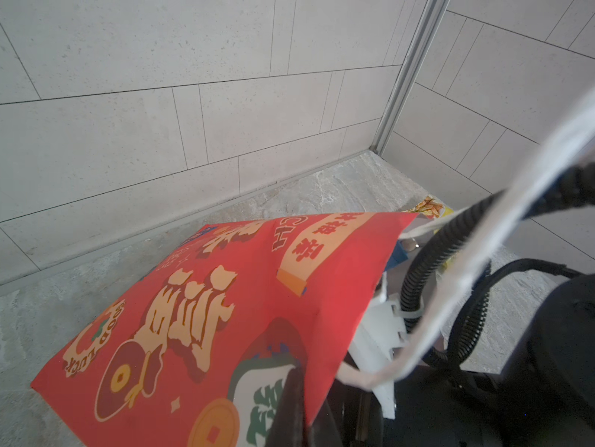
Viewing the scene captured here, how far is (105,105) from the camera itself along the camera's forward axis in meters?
0.32

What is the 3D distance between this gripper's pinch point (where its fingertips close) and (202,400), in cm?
4.9

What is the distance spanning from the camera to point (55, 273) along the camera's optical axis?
34.4 cm

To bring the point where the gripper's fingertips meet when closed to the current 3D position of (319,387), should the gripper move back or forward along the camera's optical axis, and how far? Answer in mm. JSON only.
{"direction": "back", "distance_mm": 20}

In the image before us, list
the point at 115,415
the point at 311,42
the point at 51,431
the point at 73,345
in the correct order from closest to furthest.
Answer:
the point at 115,415
the point at 73,345
the point at 51,431
the point at 311,42

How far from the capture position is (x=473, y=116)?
23.84 inches

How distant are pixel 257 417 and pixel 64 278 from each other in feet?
1.28

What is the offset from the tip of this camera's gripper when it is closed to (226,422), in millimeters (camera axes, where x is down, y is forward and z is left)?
(20, 3, 30)

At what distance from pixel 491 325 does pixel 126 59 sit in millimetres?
637

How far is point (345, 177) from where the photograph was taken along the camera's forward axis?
1.928ft

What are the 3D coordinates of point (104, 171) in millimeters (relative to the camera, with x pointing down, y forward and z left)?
(-67, 360, 272)

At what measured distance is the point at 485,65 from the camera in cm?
55.7

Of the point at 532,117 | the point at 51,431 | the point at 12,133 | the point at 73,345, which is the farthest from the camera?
the point at 532,117

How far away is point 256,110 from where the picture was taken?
45.4 cm

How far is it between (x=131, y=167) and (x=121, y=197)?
0.05 meters

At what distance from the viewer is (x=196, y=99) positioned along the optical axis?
38.1 centimetres

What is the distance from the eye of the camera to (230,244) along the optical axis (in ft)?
0.54

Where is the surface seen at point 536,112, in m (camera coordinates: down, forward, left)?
(-0.217, 0.519, -0.502)

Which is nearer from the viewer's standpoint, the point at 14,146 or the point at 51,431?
the point at 51,431

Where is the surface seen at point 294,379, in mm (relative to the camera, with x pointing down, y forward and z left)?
(49, 83, 1)

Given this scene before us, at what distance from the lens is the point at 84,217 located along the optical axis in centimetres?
37.3

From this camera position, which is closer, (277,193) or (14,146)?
(14,146)

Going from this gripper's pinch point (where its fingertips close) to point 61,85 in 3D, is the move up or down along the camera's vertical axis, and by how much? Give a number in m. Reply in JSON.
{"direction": "up", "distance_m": 0.197}

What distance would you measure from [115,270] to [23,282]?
0.10 metres

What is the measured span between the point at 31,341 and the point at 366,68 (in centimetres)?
70.9

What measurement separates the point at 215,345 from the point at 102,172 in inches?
14.01

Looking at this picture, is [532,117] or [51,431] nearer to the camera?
[51,431]
